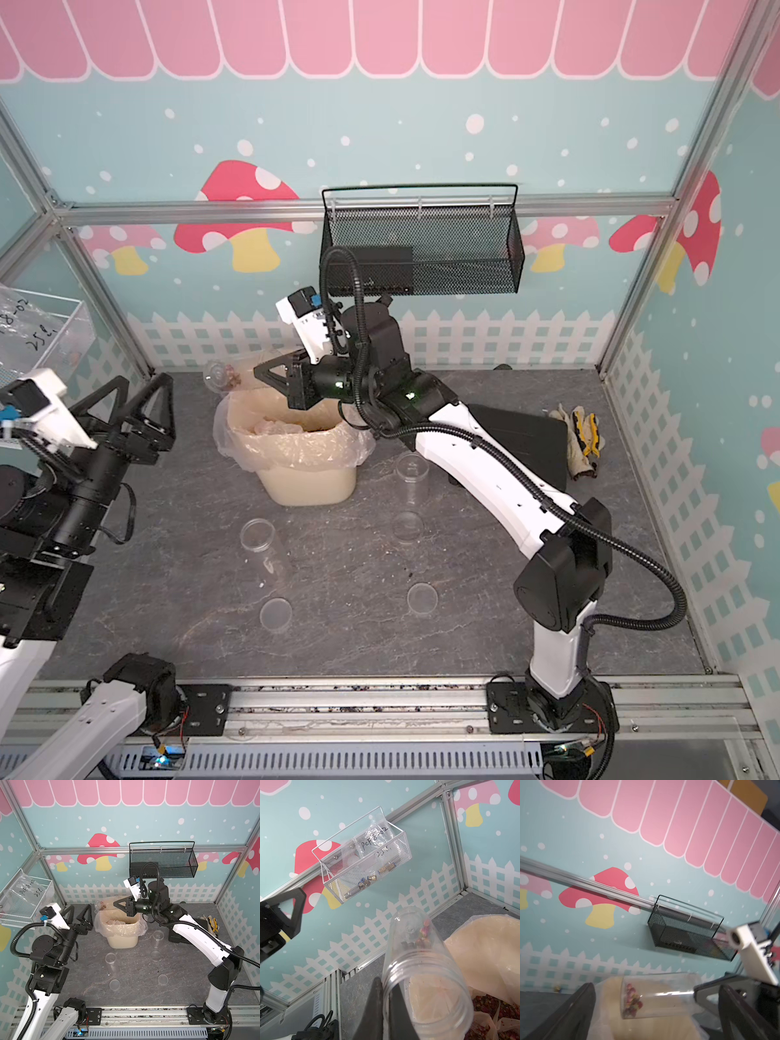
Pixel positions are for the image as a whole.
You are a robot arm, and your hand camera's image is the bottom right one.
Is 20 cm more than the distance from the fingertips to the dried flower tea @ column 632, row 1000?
yes
